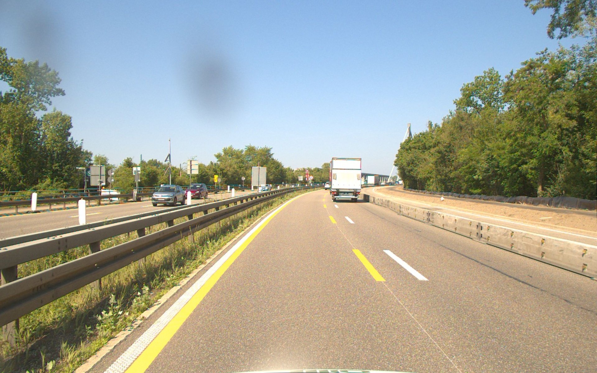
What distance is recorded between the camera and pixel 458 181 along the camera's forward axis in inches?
2182

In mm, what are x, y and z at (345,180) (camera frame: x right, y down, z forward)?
(3279, -235, 38788)

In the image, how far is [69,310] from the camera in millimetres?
5468

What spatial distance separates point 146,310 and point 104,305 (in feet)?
1.82

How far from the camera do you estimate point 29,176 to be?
163 feet

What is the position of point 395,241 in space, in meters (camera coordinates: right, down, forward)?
(2.45, 1.48, 13.42)

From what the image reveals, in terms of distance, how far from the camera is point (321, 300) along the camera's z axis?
6651 mm

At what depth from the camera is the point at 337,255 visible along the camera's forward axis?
10.8m

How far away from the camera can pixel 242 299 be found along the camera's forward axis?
6615 mm

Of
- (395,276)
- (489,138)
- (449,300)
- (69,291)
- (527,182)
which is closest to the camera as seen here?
(69,291)

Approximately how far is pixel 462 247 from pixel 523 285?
190 inches

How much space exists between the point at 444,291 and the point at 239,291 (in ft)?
9.67

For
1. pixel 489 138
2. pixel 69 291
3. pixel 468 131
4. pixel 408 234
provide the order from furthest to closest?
1. pixel 468 131
2. pixel 489 138
3. pixel 408 234
4. pixel 69 291

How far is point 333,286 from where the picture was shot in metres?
7.50

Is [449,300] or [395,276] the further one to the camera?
[395,276]

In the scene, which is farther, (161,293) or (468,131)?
(468,131)

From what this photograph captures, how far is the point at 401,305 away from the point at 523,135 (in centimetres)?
3043

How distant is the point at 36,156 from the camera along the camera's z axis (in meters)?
47.8

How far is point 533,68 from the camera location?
34.3m

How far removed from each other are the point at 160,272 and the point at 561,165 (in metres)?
32.0

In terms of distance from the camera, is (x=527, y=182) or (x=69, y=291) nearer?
(x=69, y=291)

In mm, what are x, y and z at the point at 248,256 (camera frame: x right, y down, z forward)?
(-1142, 1443, 10434)

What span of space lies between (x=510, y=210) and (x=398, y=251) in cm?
1569
